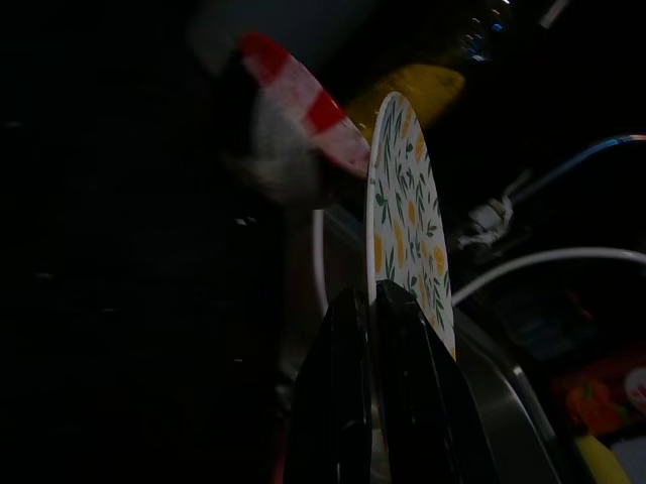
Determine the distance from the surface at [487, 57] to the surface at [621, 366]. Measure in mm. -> 473
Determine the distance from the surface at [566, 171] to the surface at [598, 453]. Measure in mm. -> 341
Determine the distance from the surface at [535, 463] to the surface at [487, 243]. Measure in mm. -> 291
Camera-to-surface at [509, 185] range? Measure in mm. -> 518
